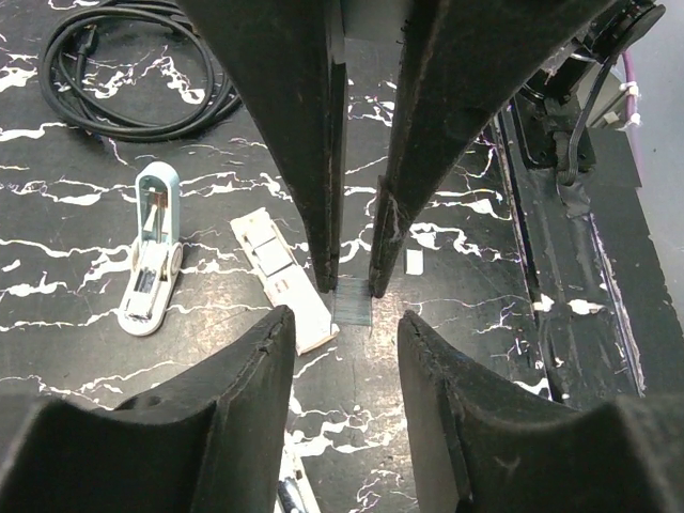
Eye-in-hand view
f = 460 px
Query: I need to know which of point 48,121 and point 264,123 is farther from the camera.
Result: point 48,121
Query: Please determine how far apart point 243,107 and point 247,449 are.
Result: 14.1in
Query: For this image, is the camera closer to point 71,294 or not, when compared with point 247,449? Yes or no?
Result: no
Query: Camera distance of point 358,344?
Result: 13.0in
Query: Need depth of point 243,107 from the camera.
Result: 15.5in
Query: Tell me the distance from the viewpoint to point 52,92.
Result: 14.0in
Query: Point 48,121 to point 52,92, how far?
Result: 0.9in
